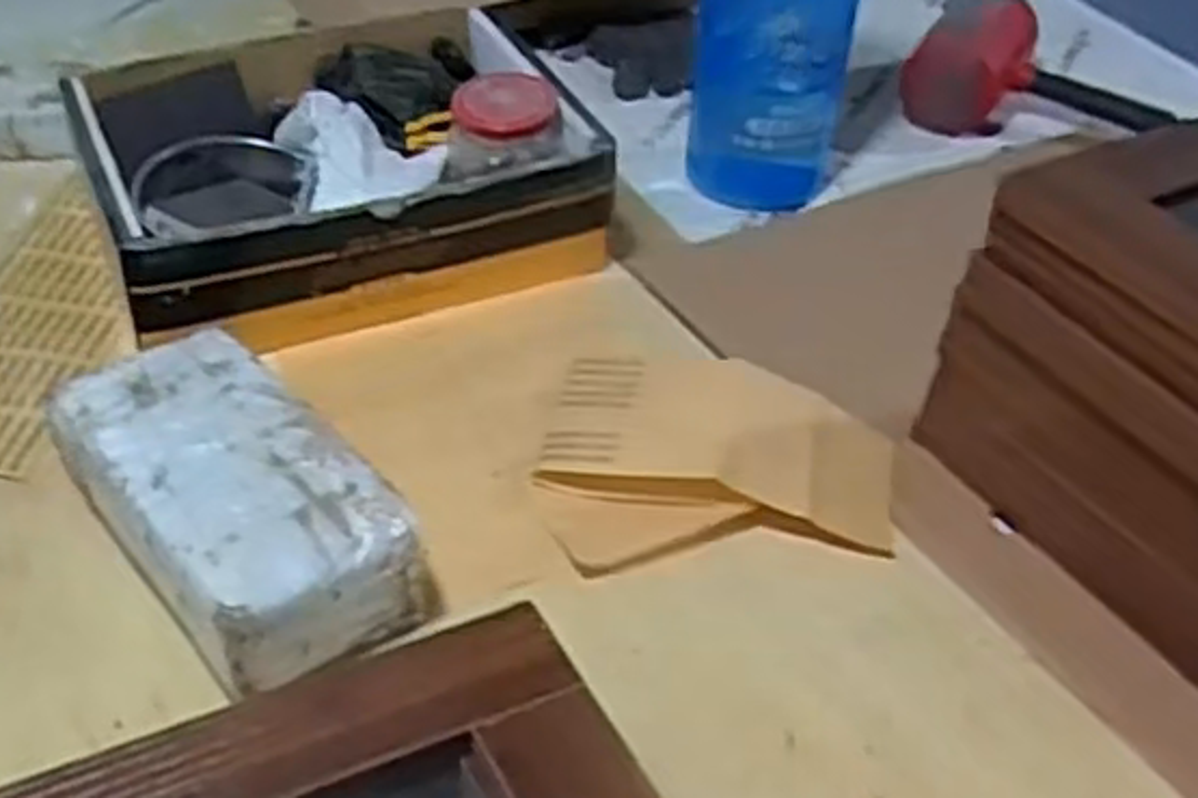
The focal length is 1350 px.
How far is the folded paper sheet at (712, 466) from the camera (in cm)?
70.9
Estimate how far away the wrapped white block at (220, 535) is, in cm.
66.4
